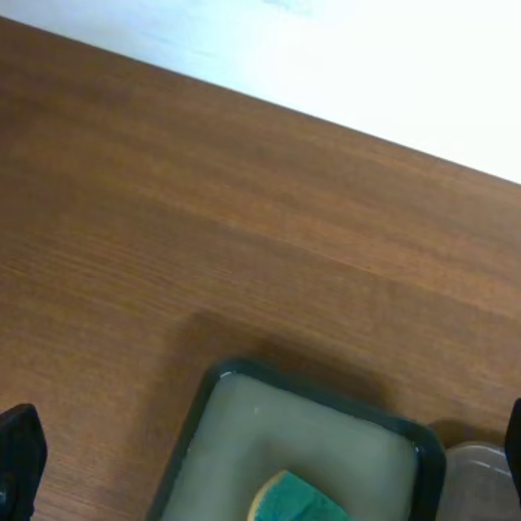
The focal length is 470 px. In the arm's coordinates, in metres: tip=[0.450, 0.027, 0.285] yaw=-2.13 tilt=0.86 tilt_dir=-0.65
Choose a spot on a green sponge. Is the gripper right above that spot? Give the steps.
Green sponge: pixel (288, 500)
Where the gripper would land: (238, 451)
Gap right in the picture ~ 0.036 m
Gap up in the picture ~ -0.032 m
Picture right, in the arm's axes = (cos(yaw), sin(yaw)) = (cos(-2.13), sin(-2.13)) = (-0.531, -0.848)
Picture up, in the arm's axes = (-sin(yaw), cos(yaw)) = (0.848, -0.531)
Move = gap right * picture right + gap up * picture up = 0.036 * (-0.531, -0.848) + (-0.032) * (0.848, -0.531) = (-0.046, -0.014) m
Goal = tip + move = (0.450, 0.027) + (-0.046, -0.014) = (0.404, 0.013) m
Length of the move = sqrt((-0.046)**2 + (-0.014)**2) = 0.048 m
Lined up (within 0.02 m)? 0.048 >= 0.02, so no
